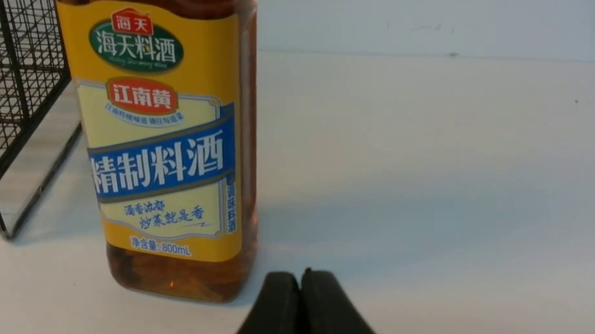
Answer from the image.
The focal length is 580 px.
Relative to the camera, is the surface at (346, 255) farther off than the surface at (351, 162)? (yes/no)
No

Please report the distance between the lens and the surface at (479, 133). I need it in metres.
0.482 metres

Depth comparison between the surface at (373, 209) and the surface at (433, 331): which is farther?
The surface at (373, 209)

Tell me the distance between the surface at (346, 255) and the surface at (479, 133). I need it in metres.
0.188 metres

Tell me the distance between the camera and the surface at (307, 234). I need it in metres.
0.374 metres

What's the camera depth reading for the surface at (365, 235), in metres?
0.376 metres

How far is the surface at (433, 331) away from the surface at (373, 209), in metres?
0.101 metres

